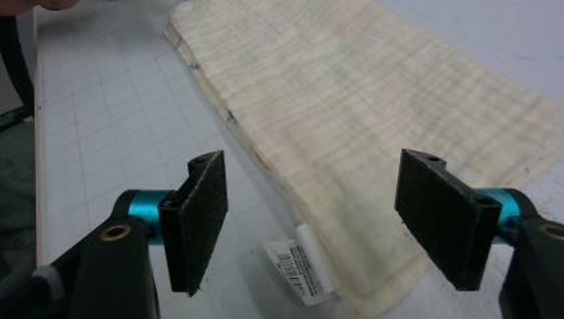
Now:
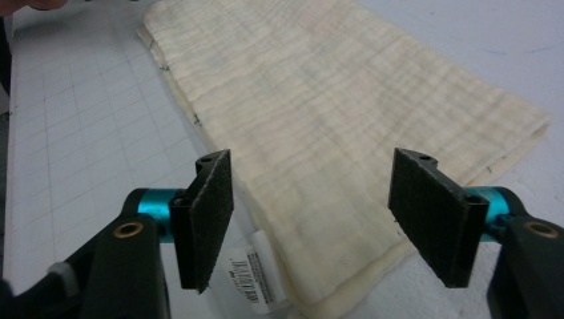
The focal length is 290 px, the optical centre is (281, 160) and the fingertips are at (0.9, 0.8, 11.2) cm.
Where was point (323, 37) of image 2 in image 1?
[353, 40]
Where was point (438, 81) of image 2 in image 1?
[472, 83]
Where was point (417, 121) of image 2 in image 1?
[452, 121]
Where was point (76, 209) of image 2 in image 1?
[111, 201]
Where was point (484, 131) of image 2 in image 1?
[522, 132]
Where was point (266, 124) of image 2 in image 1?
[302, 121]
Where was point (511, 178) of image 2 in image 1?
[547, 179]
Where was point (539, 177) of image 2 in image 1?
out of view
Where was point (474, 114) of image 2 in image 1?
[511, 116]
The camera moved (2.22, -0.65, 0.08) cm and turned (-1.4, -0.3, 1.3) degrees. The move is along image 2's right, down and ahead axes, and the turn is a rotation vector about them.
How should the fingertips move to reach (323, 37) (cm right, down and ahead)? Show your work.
Same point in image 1: (353, 40)
Lens distortion: small
Without the rotation = (353, 40) rotated by (1.4, 0.3, -1.3) degrees = (353, 30)
Disparity in x = 353 - 323 = 30 px
Pixels from centre = 353 - 281 = 72 px
Depth = (focal length * move right - pixels from centre * move ahead) / disparity = (290 * 2.22 - 72 * 0.08) / 30 = (643.8 - 5.76) / 30 = 638.04 / 30 = 21.3 cm
Right of the camera = (x - centre x) * depth / focal length = (323 - 281) * 21.3 / 290 = 3.1 cm
Down from the camera = (y - centre y) * depth / focal length = (37 - 160) * 21.3 / 290 = -9.0 cm
Offset = (right, down, depth) - fingertips = (3.1, -9.0, 21.3) - (0.9, 0.8, 11.2) = (2.2, -9.8, 10.1) cm
Between the fingers? no
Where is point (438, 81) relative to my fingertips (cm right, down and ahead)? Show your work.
Same point in image 1: (472, 83)
Lens distortion: small
Without the rotation = (472, 83) rotated by (1.4, 0.3, -1.3) degrees = (474, 71)
Disparity in x = 474 - 438 = 36 px
Pixels from centre = 474 - 281 = 193 px
Depth = (focal length * move right - pixels from centre * move ahead) / disparity = (290 * 2.22 - 193 * 0.08) / 36 = (643.8 - 15.44) / 36 = 628.36 / 36 = 17.5 cm
Right of the camera = (x - centre x) * depth / focal length = (438 - 281) * 17.5 / 290 = 9.5 cm
Down from the camera = (y - centre y) * depth / focal length = (81 - 160) * 17.5 / 290 = -4.8 cm
Offset = (right, down, depth) - fingertips = (9.5, -4.8, 17.5) - (0.9, 0.8, 11.2) = (8.6, -5.6, 6.3) cm
Between the fingers? no
